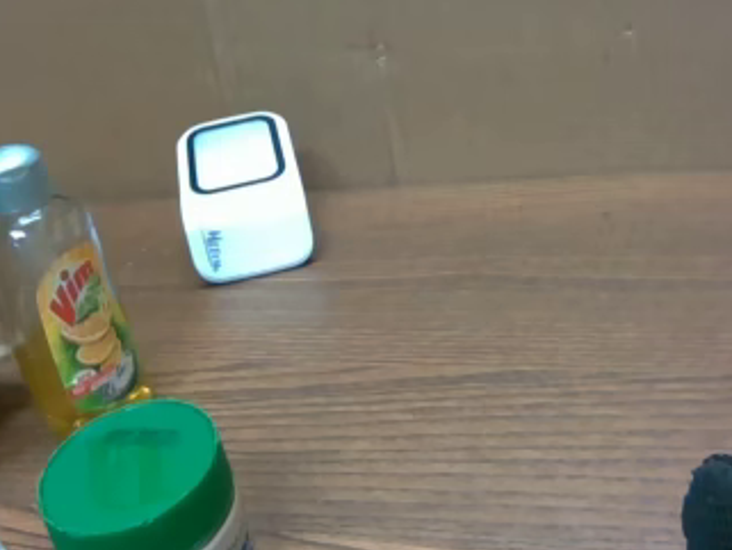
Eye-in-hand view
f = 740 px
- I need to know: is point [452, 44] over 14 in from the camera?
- Yes.
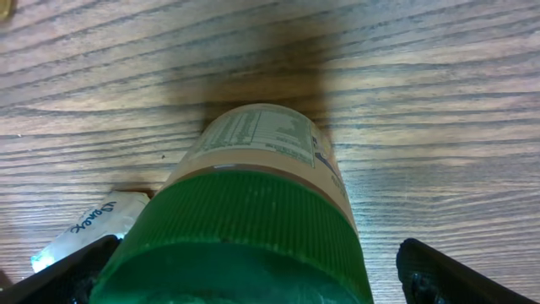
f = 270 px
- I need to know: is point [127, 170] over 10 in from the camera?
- No.
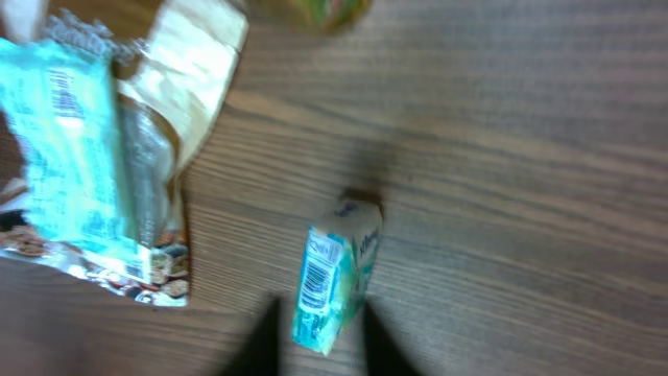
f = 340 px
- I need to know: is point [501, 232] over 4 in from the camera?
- Yes.
